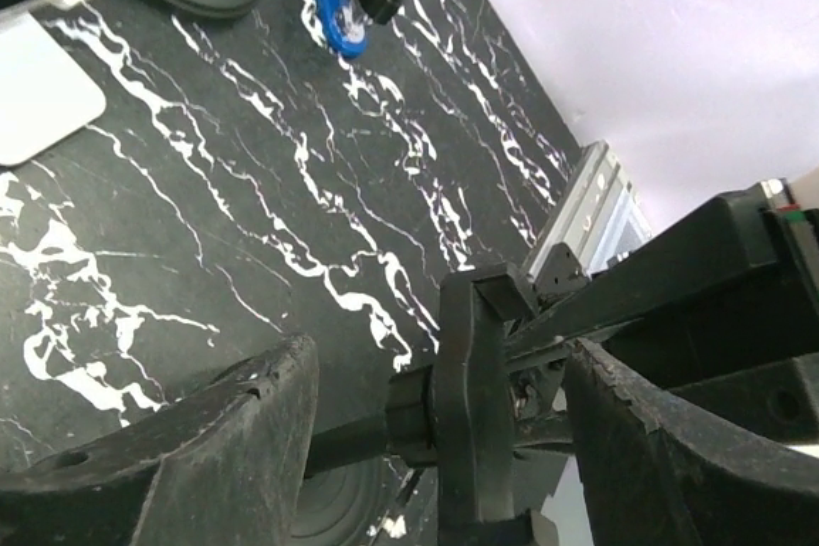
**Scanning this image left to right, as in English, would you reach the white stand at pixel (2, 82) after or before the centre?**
before

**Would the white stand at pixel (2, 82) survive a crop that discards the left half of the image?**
no

